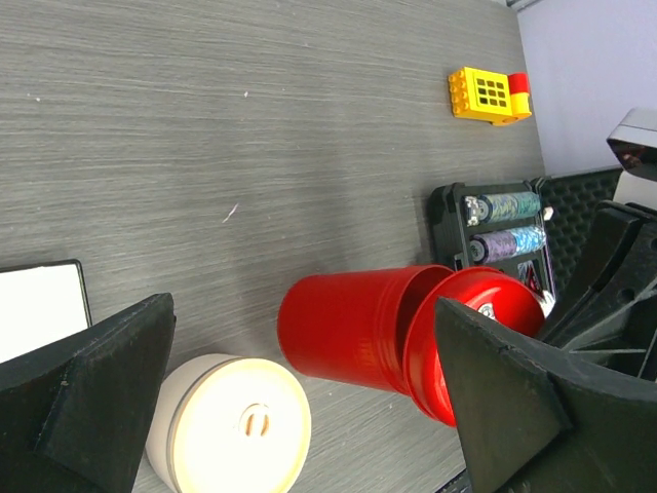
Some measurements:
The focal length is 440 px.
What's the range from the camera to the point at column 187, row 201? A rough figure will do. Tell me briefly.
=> Around 39cm.
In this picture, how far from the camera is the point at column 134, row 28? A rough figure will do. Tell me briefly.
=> About 38cm.
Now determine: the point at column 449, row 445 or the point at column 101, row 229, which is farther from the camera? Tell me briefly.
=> The point at column 449, row 445.
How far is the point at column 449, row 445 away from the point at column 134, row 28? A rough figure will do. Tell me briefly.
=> ~59cm
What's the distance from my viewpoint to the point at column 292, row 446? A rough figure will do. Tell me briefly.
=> Looks like 35cm.
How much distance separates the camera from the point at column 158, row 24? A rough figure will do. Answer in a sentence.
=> That's 39cm.
